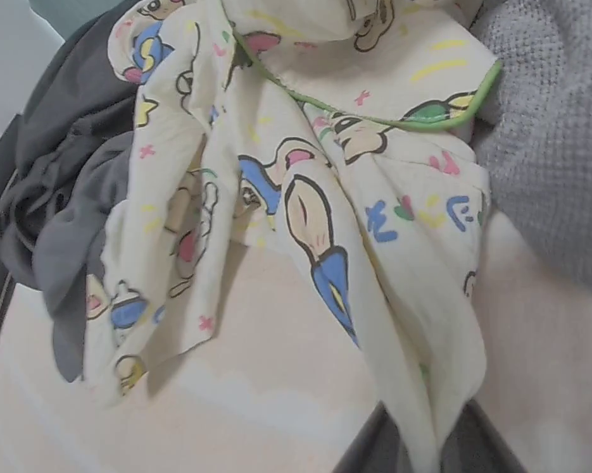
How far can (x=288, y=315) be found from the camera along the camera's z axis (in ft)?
0.445

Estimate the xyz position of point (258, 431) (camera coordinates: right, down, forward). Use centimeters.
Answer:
(-1.8, 7.3, 12.1)

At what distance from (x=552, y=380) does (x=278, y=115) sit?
0.413ft

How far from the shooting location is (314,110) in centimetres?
11.9

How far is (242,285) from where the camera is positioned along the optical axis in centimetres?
15.8

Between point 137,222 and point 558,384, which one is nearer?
point 558,384

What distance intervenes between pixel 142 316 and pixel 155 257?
0.081ft

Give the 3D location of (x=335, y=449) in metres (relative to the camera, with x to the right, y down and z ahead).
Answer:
(0.009, 0.071, 0.101)

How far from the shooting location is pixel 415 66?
9.1 centimetres

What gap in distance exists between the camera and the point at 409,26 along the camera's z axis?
91 mm

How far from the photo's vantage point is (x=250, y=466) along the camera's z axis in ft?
0.382

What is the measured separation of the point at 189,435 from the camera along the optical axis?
0.457 feet

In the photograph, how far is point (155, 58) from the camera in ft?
0.594

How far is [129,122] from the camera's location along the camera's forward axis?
239 mm

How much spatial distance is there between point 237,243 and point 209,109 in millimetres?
67

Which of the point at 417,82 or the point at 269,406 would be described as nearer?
the point at 417,82

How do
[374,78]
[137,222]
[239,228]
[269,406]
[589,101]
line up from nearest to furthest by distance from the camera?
[589,101] < [374,78] < [269,406] < [137,222] < [239,228]

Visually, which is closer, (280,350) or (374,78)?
(374,78)

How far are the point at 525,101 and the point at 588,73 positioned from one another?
2.1cm

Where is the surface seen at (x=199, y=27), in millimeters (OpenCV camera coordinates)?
(-59, -109, 164)

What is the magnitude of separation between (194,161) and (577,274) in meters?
0.168

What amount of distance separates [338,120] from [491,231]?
6.7 centimetres

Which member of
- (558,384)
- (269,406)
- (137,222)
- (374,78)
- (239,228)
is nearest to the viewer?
(558,384)
